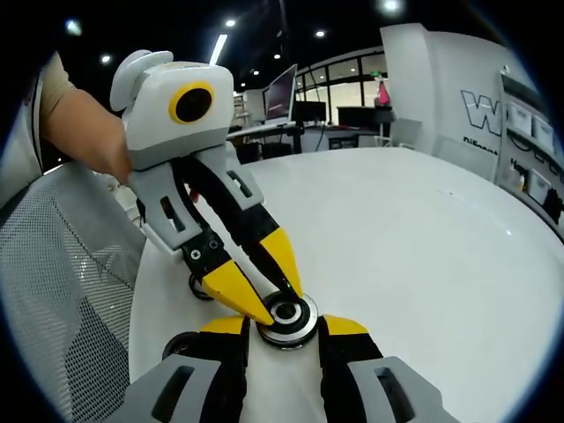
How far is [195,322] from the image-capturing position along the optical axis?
0.124 m

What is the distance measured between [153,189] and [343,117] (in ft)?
10.864

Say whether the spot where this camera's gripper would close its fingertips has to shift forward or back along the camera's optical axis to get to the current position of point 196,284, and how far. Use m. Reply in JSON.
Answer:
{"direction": "forward", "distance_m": 0.035}

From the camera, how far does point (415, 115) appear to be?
1.425 metres

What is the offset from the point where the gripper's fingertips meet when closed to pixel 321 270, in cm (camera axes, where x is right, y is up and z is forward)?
(3.0, 1.8, 4.2)

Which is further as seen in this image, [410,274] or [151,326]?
[410,274]

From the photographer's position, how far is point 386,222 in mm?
222

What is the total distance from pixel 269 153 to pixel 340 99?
6.766ft

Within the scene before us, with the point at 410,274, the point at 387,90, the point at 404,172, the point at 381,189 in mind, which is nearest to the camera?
the point at 410,274

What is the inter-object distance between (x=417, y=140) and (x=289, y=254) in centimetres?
224.5

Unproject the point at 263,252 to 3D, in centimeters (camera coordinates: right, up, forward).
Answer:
(-1.3, -1.8, 11.6)

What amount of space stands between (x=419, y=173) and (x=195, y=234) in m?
0.547

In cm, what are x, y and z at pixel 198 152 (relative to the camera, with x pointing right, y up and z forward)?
(-6.3, 5.2, 11.9)

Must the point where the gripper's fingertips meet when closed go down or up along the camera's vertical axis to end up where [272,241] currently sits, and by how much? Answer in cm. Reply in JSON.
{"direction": "up", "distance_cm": 5.0}

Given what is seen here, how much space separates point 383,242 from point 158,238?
21.0 centimetres

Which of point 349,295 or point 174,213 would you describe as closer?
point 174,213

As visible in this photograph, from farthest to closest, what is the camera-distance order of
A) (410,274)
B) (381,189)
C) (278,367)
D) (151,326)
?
(381,189), (410,274), (151,326), (278,367)

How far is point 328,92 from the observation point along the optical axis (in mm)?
3059

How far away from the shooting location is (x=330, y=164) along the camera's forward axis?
46.7cm

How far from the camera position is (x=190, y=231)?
0.314 feet

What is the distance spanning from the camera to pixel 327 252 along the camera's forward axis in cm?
18.7

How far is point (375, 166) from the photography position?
449 mm

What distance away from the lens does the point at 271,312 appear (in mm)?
111

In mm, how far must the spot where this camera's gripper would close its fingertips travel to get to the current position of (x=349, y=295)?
52

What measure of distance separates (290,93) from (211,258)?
2.117 feet

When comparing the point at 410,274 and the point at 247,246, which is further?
the point at 410,274

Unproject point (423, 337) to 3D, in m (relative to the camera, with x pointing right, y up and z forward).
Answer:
(0.105, -0.087, 0.091)
